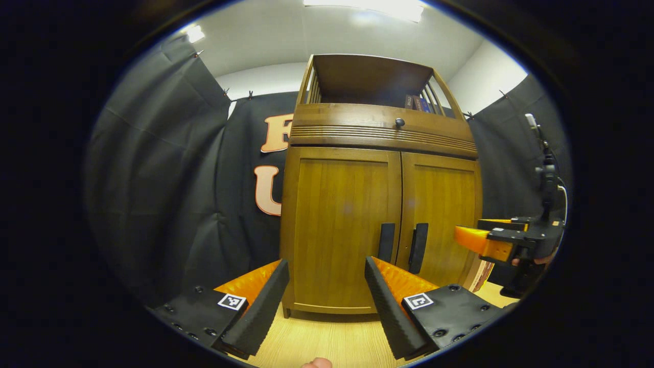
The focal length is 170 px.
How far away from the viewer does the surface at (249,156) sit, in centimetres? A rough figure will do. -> 96 cm
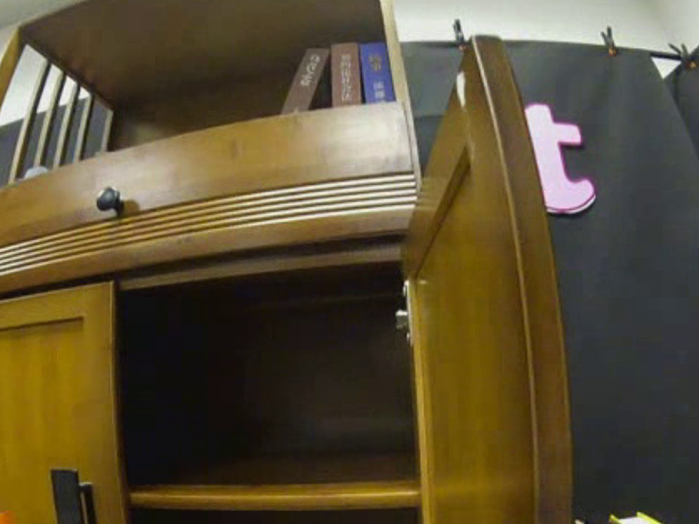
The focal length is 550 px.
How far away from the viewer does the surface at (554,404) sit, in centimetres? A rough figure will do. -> 12 cm
